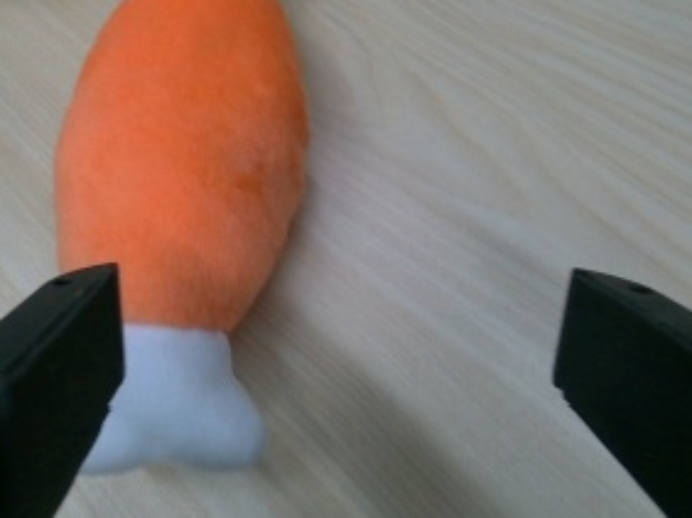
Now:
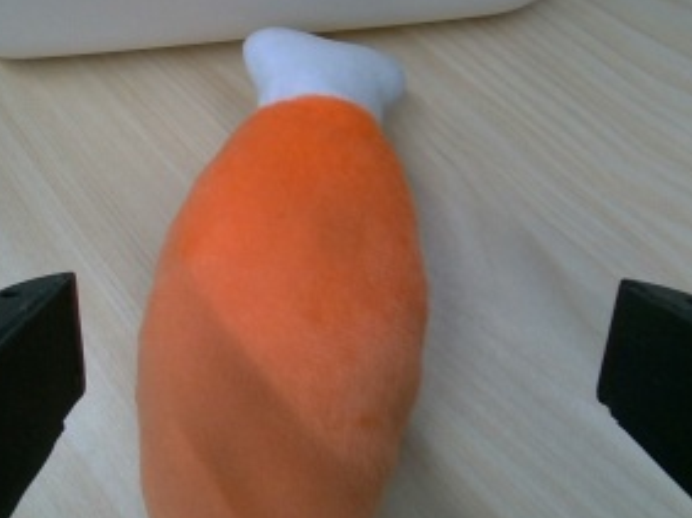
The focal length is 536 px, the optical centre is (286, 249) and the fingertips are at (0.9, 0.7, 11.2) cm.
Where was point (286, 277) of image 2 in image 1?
[166, 72]
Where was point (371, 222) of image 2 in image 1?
[243, 30]
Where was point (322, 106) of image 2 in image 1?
out of view
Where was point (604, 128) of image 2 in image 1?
out of view
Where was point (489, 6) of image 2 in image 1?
out of view
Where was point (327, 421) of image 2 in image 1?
[204, 178]
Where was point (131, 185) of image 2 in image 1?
[61, 74]
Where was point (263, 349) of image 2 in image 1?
[148, 126]
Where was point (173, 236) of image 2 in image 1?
[81, 70]
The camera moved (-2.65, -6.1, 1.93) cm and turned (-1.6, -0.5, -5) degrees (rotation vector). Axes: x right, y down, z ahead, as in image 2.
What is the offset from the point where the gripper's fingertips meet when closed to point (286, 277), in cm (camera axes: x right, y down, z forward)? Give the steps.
Same point in image 1: (166, 72)
Lens distortion: small
Corrected for the turn = (166, 72) rotated by (1.6, 0.5, 5) degrees = (186, 46)
Disparity in y = 46 - 277 = -231 px
Pixels from centre = 46 - 249 = -203 px
Depth = (focal length · move down - pixels from centre · move ahead) / disparity = (536 · (-6.1) - (-203) · 1.93) / (-231) = (-3269.6 - (-391.79)) / (-231) = -2877.81 / (-231) = 12.5 cm
Right of the camera = (x - centre x) · depth / focal length = (286 - 286) · 12.5 / 536 = 0.0 cm
Down from the camera = (y - centre y) · depth / focal length = (277 - 249) · 12.5 / 536 = 0.7 cm
Offset = (right, down, depth) - fingertips = (0.0, 0.7, 12.5) - (0.9, 0.7, 11.2) = (-0.9, 0.0, 1.3) cm
Between the fingers? maybe
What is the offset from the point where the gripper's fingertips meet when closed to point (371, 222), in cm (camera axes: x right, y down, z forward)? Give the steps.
Same point in image 1: (243, 30)
Lens distortion: small
Corrected for the turn = (243, 30) rotated by (1.6, 0.5, 5) degrees = (267, 10)
Disparity in y = 10 - 222 = -212 px
Pixels from centre = 10 - 249 = -239 px
Depth = (focal length · move down - pixels from centre · move ahead) / disparity = (536 · (-6.1) - (-239) · 1.93) / (-212) = (-3269.6 - (-461.27)) / (-212) = -2808.33 / (-212) = 13.2 cm
Right of the camera = (x - centre x) · depth / focal length = (371 - 286) · 13.2 / 536 = 2.1 cm
Down from the camera = (y - centre y) · depth / focal length = (222 - 249) · 13.2 / 536 = -0.7 cm
Offset = (right, down, depth) - fingertips = (2.1, -0.7, 13.2) - (0.9, 0.7, 11.2) = (1.2, -1.4, 2.0) cm
Between the fingers? no
